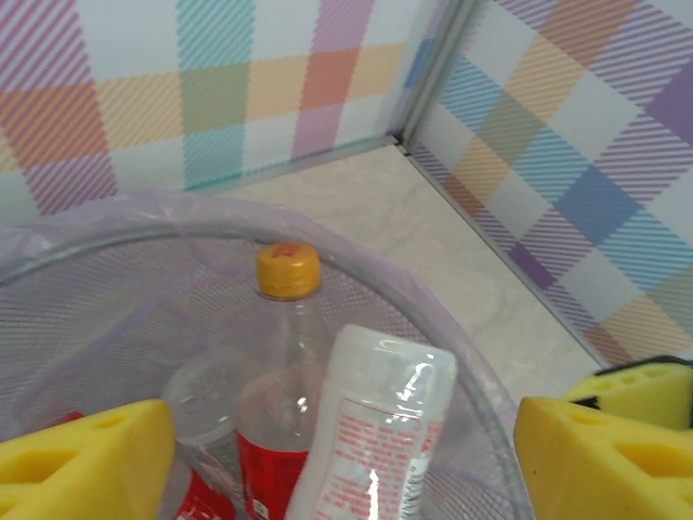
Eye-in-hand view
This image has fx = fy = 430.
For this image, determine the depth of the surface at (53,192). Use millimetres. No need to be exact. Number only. 483
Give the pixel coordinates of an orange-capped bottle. (287,271)
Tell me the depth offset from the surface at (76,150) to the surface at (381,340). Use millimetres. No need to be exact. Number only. -281
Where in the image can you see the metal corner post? (433,66)
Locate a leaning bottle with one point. (373,432)
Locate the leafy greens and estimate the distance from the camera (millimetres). leafy greens not visible
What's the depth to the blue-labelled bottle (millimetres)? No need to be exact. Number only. not visible
